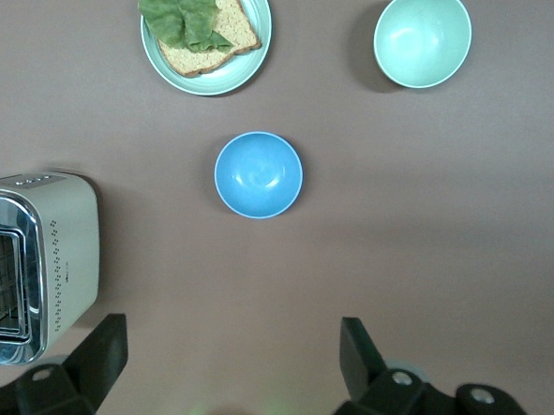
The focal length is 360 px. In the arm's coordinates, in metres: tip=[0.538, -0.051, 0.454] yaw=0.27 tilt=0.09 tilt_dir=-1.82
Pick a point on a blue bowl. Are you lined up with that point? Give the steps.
Blue bowl: pixel (259, 167)
Going straight down, the gripper lands at: (262, 193)
Gap right in the image ≈ -0.005 m
Gap up in the image ≈ 0.044 m
Image right, in the arm's axes = (cos(yaw), sin(yaw)) = (cos(0.27), sin(0.27)) = (0.964, 0.267)
Image up, in the arm's axes = (-sin(yaw), cos(yaw)) = (-0.267, 0.964)
Move = gap right * image right + gap up * image up = -0.005 * (0.964, 0.267) + 0.044 * (-0.267, 0.964) = (-0.017, 0.041) m
New position = tip + move = (0.538, -0.051) + (-0.017, 0.041) = (0.521, -0.010) m
Length of the move = sqrt((-0.017)^2 + 0.041^2) = 0.044 m
Lined up (within 0.02 m)? 0.044 >= 0.02, so no
